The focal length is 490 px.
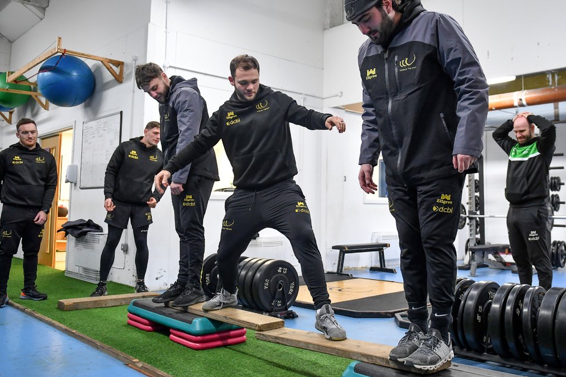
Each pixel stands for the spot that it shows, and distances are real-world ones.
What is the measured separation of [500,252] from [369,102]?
22.1ft

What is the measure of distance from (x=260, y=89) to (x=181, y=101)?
2.01 feet

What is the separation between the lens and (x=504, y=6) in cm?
513

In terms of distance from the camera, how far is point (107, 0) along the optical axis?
6.20 m

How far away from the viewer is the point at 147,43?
5304 millimetres

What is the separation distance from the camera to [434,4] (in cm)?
580

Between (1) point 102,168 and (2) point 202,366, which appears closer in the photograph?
(2) point 202,366

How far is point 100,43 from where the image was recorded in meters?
6.27

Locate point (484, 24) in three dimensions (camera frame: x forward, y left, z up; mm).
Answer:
(5285, -2226, 1806)

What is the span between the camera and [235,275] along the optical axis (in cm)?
279

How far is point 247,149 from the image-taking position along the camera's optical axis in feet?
8.47

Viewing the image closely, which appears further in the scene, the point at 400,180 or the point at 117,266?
the point at 117,266

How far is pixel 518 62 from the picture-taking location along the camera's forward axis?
5026 millimetres

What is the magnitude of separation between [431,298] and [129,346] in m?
1.96

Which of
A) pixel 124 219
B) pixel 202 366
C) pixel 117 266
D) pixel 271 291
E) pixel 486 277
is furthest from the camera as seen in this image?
pixel 486 277

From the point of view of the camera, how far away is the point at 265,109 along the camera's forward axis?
102 inches

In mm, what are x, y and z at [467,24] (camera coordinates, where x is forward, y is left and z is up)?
(5433, -2096, 1855)

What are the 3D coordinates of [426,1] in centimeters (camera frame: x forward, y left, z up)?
(591, -176, 229)

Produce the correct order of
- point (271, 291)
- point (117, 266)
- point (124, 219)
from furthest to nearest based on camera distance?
point (117, 266), point (124, 219), point (271, 291)

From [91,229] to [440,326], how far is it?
188 inches

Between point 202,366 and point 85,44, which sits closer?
point 202,366

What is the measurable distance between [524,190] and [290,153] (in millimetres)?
2148

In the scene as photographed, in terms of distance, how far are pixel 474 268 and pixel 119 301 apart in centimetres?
475
